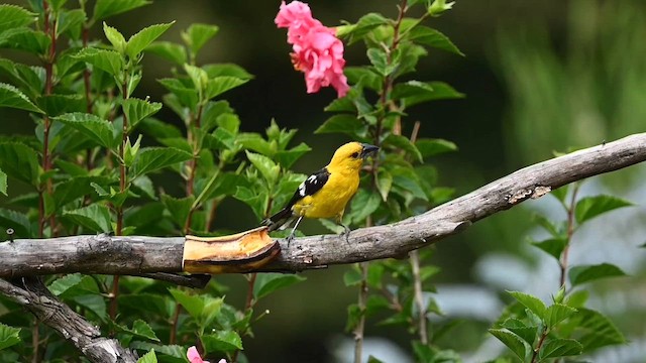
Give me the width of the banana peel, please. (in metres) Just the number.
0.05
Now find how far the green leaf near column 423, row 92 is from the yellow and black bird near column 325, row 189. (in metres) Just the number.
0.26
Bigger in real life: the yellow and black bird or the banana peel?
yellow and black bird
Before I go further, how long is the green leaf near column 423, row 92? (in metres) Just the number.
0.11
From where this photo was taken, how far away is the yellow and black bird? (in metres) Just the number.
2.17
